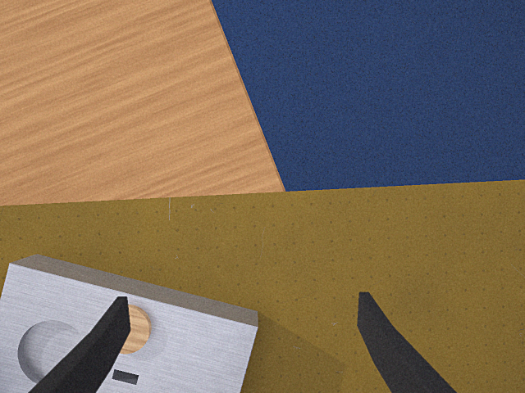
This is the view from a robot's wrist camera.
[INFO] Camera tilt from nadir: 2°
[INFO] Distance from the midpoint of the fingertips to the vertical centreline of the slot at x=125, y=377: 4.7 inches
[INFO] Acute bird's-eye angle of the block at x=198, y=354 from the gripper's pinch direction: 16°
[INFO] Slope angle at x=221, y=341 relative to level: 0°
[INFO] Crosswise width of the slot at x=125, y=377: 0.3 inches
